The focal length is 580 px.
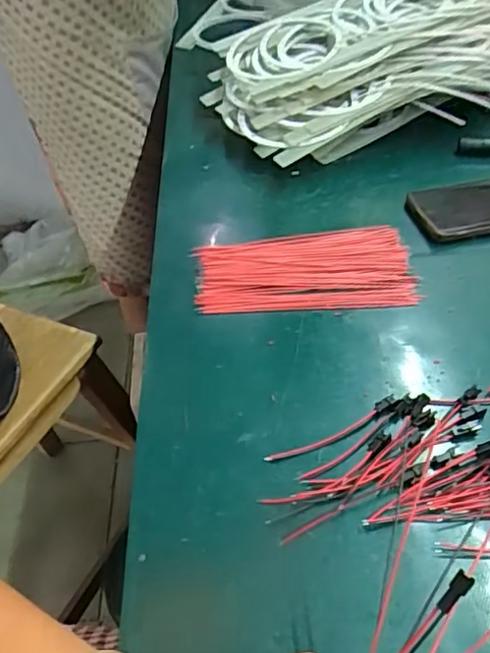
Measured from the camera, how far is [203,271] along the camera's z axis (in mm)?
499

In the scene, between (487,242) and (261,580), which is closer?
(261,580)

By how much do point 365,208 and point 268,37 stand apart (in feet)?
0.83

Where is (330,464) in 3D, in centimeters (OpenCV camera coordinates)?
(5.5, 8.9, 36.0)

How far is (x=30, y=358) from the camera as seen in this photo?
750 mm

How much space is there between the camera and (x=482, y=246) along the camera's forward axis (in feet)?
1.69

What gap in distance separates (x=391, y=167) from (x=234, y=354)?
0.29 meters

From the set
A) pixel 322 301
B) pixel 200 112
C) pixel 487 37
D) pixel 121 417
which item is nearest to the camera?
pixel 322 301

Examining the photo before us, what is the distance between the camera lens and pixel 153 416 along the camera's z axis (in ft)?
1.30

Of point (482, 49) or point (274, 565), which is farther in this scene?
point (482, 49)

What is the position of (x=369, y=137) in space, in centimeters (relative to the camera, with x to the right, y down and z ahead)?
(13.5, -19.9, 65.0)

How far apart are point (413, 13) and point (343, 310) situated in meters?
0.38

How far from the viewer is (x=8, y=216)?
1637 mm

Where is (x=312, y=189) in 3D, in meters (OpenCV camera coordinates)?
(0.068, -0.132, 0.592)

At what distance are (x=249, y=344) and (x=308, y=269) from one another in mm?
94

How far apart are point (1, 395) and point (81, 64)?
0.44 m

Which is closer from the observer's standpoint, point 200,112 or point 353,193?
point 353,193

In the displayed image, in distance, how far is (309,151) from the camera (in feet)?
1.96

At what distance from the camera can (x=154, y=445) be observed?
1.238ft

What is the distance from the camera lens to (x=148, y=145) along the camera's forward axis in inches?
34.43

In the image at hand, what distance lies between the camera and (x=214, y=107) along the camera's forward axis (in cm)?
68.2

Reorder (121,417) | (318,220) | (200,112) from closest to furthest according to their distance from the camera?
(318,220) < (200,112) < (121,417)

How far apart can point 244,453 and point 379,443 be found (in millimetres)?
90
